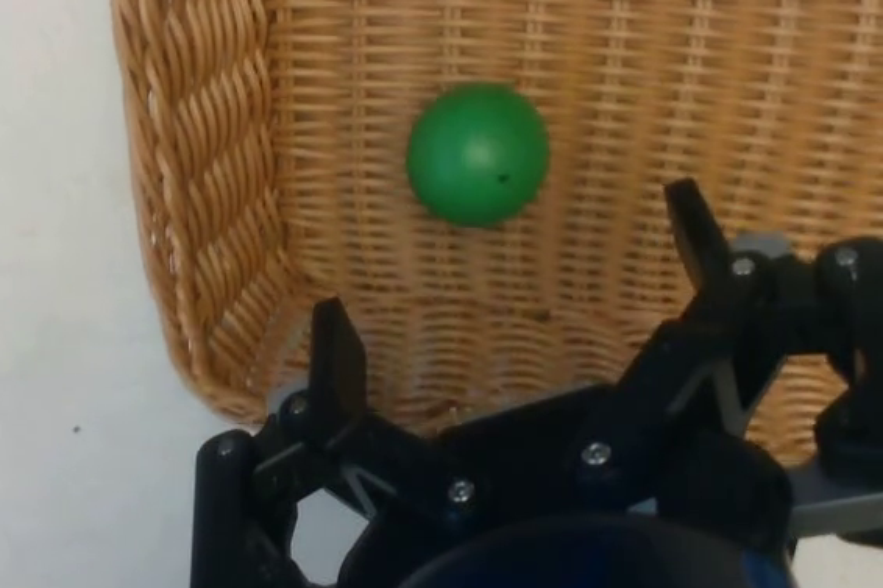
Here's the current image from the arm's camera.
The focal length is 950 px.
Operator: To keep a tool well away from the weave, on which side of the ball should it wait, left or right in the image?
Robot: right
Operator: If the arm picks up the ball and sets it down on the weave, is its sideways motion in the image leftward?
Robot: yes
